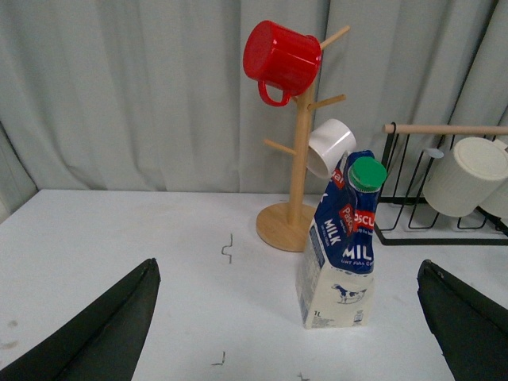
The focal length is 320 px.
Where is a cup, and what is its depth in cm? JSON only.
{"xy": [281, 57], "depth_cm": 34.9}
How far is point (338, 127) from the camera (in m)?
0.472
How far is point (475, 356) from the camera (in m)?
0.078
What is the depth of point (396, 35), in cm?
45.9
